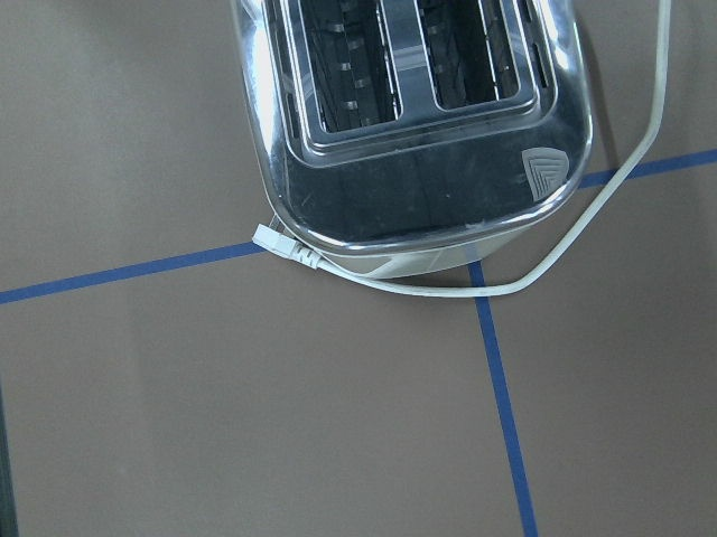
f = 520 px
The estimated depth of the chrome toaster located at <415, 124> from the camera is 22.6 centimetres.
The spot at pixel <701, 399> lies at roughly 37.8 centimetres from the camera.
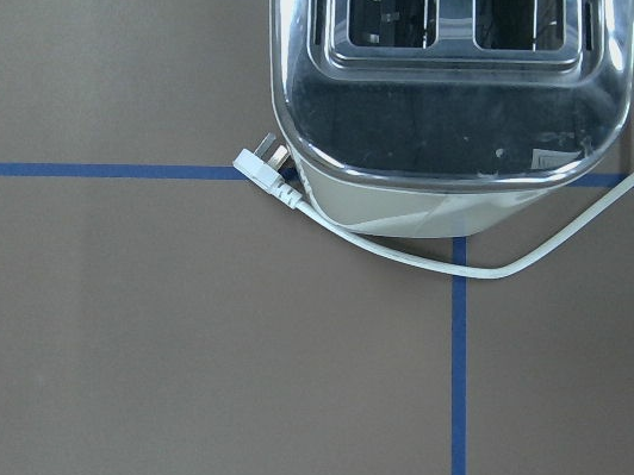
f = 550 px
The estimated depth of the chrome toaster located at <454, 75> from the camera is 22.5 centimetres.
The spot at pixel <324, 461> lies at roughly 38.2 centimetres from the camera.
